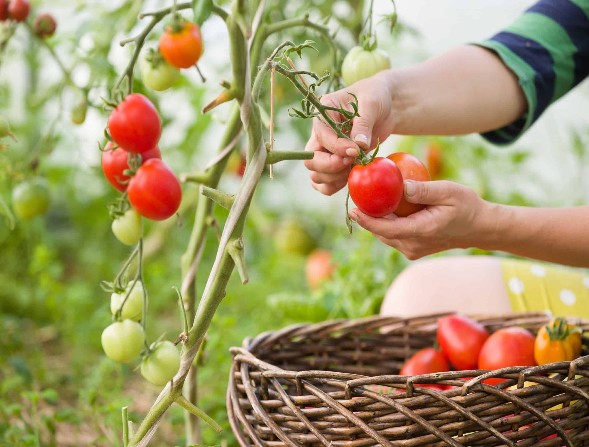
length (the red tomato at x=409, y=173) ... 6 cm.
true length of the pale green tomato at x=363, y=64 ... 5 cm.
the pale green tomato at x=363, y=64 camera range ... 83 cm.
lens-to-red tomato at x=409, y=173 distance ... 79 cm.
